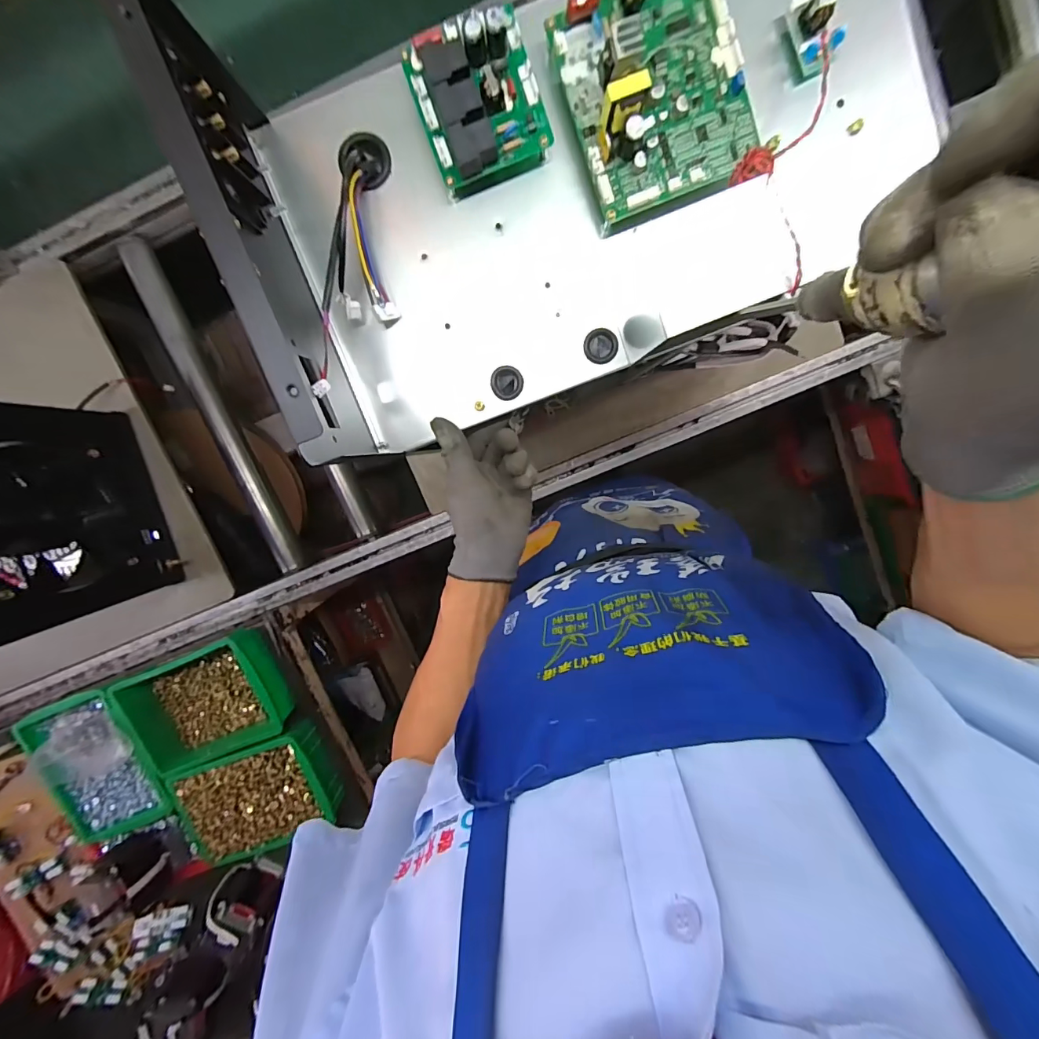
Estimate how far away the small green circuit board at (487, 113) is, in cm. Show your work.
Endpoints: (452, 17), (506, 180)
True span ≈ 13.2 cm
Apparent span = √((506 − 452)² + (180 − 17)²) = 172 px
Focal length ≈ 450 px
Depth = focal length × true span / apparent span = 450 × 13.2 / 172 = 34.5 cm
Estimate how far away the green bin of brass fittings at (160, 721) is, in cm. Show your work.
Endpoints: (136, 738), (284, 674)
True span ≈ 27.4 cm
Apparent span = √((284 − 136)² + (738 − 674)²) = 161 px
Depth = focal length × true span / apparent span = 450 × 27.4 / 161 = 76.6 cm
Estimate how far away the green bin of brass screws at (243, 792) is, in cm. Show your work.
Endpoints: (184, 831), (335, 761)
True span ≈ 28.2 cm
Apparent span = √((335 − 184)² + (831 − 761)²) = 166 px
Depth = focal length × true span / apparent span = 450 × 28.2 / 166 = 76.4 cm
